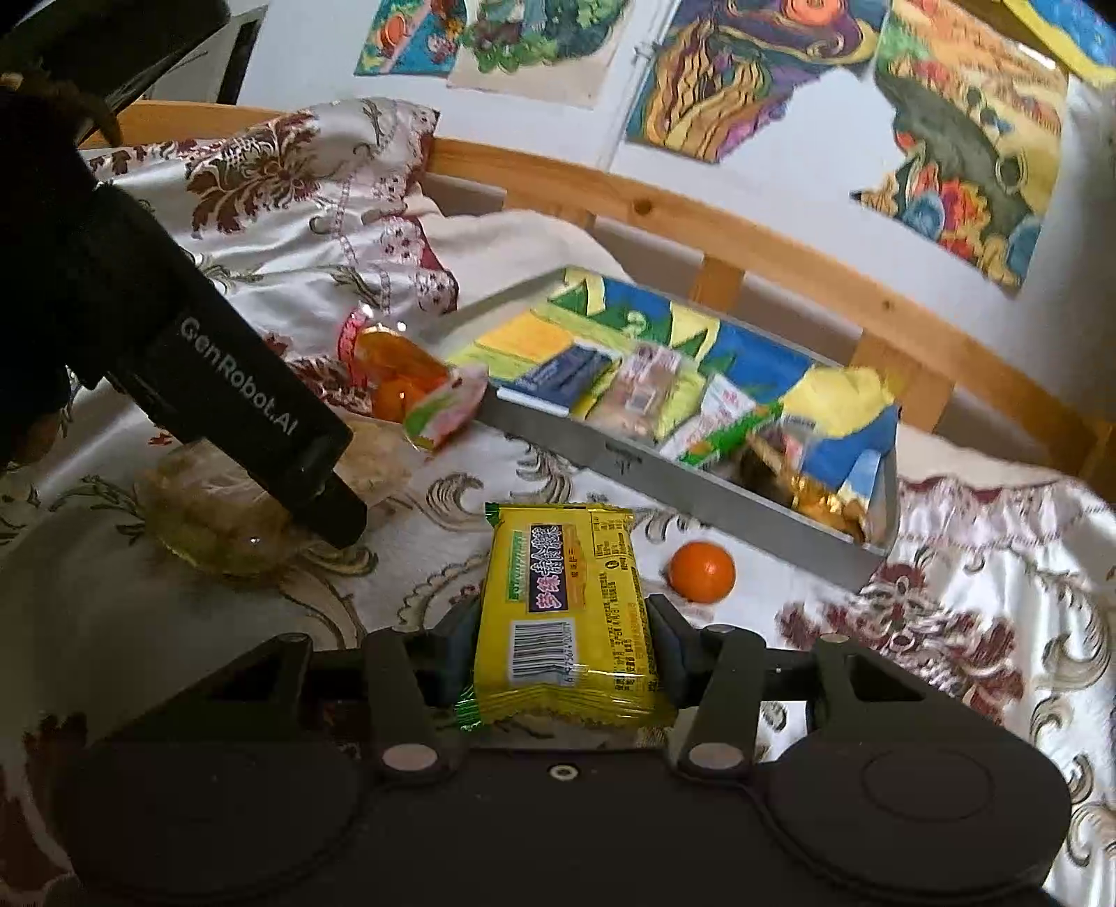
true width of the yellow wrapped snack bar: 42 mm.
